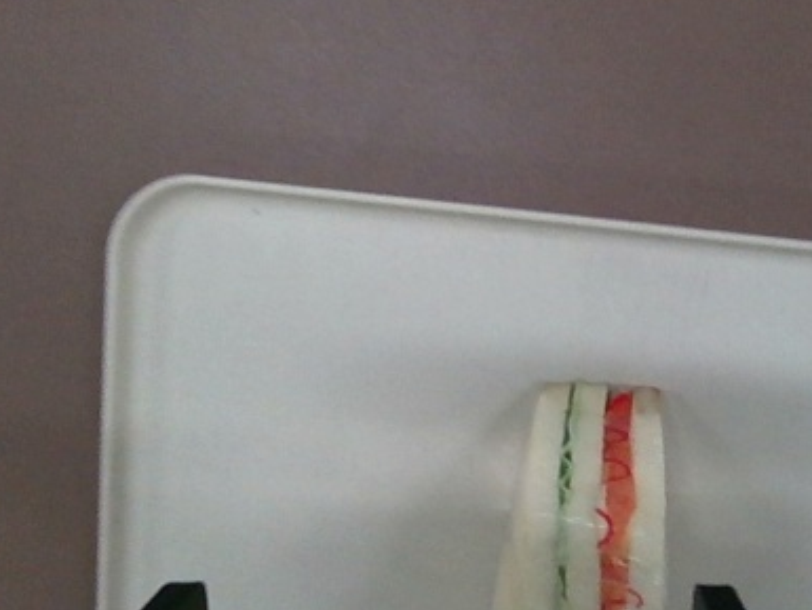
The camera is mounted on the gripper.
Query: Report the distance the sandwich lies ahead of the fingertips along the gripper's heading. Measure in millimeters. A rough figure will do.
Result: The remaining forward travel before the fingers are even with the sandwich is 94 mm.
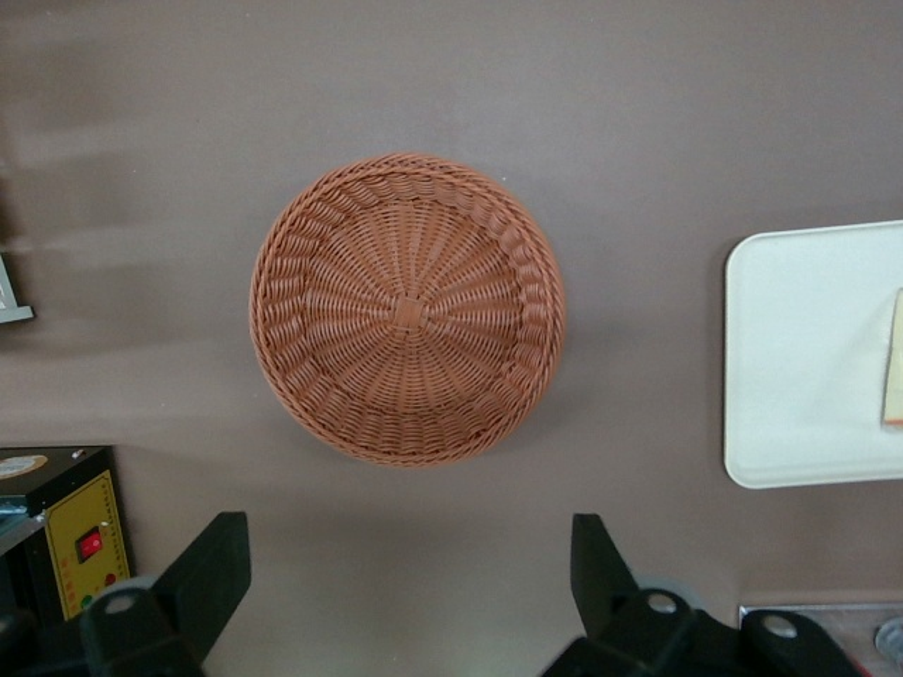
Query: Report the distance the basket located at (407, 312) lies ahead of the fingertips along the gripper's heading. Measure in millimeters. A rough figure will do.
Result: The remaining forward travel before the fingers are even with the basket located at (407, 312) is 390 mm.
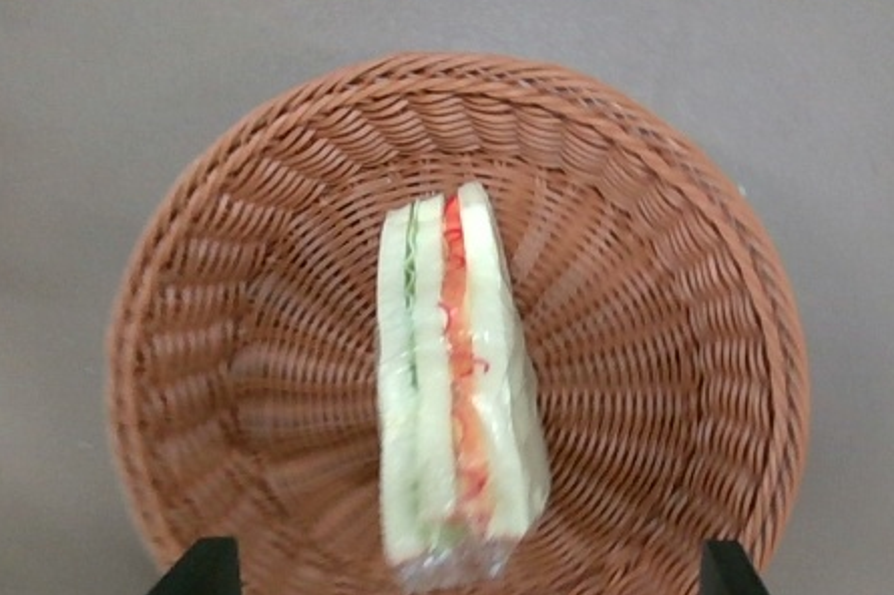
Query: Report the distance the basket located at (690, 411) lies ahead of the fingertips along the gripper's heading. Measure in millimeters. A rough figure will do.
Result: The remaining forward travel before the fingers are even with the basket located at (690, 411) is 195 mm.
